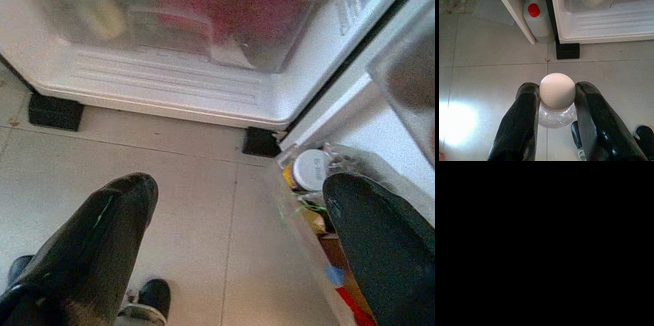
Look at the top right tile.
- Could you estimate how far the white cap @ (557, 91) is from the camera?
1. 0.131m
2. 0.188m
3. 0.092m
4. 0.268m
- 3
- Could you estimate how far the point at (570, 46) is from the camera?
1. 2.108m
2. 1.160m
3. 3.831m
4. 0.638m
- 4
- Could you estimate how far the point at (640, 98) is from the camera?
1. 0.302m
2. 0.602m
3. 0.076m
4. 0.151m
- 2
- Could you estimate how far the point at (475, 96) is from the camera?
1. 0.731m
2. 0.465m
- 1
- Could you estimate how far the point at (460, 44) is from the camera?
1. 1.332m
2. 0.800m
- 2
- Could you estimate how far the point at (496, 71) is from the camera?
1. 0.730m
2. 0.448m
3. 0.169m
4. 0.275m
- 1
